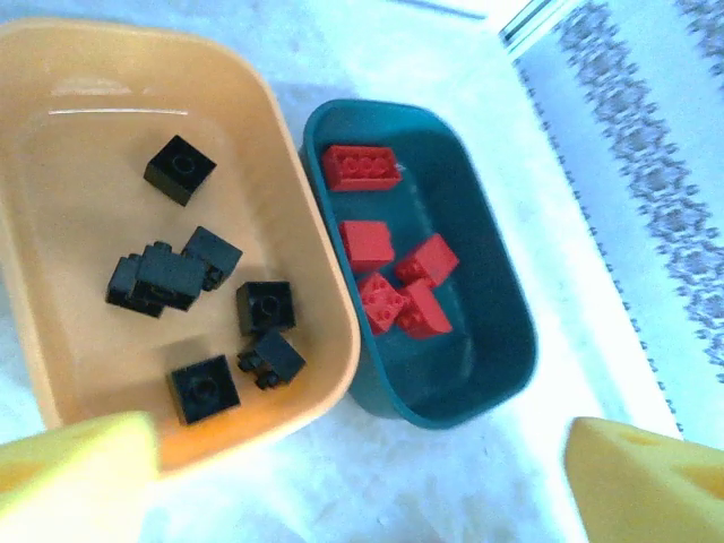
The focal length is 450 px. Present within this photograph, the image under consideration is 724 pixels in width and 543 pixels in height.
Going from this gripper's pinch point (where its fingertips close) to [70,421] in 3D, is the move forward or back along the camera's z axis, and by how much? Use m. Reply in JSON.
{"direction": "forward", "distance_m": 0.108}

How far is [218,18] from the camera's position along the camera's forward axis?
374 mm

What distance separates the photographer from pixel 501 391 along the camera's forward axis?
1.069 ft

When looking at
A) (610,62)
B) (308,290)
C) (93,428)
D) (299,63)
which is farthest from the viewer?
(610,62)

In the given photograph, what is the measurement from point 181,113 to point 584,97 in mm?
576

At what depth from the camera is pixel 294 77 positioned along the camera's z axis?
1.304 ft

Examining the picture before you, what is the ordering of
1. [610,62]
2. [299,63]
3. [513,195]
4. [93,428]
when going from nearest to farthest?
[93,428], [299,63], [513,195], [610,62]

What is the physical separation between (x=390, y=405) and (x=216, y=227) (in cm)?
16.7

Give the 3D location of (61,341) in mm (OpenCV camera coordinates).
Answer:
(-159, 36, 239)

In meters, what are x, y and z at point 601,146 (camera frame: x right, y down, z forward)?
(0.353, -0.184, 0.631)

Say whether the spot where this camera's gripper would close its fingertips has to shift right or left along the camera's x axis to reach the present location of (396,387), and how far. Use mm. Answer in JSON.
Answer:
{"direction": "right", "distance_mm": 32}

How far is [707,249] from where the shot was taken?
0.55 meters

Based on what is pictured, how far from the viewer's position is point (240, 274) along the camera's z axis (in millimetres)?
308

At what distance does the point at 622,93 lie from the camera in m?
0.60

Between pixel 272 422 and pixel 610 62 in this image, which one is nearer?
pixel 272 422

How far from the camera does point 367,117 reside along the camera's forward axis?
0.35 meters

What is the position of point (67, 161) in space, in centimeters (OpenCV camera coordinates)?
(-17.6, -7.0, 27.1)

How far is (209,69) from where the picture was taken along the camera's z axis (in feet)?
0.95

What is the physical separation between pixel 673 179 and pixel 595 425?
0.62m

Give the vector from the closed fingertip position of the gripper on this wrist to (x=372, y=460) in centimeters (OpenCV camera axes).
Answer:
(1.2, 10.0, 22.7)

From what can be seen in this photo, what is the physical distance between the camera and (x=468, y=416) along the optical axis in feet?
0.97

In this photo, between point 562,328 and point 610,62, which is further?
point 610,62

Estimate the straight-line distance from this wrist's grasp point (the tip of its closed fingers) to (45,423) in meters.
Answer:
0.15

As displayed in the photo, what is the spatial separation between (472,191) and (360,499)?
259mm

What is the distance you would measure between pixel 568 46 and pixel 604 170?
18.9 centimetres

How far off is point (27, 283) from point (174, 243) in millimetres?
98

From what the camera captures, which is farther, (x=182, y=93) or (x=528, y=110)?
(x=528, y=110)
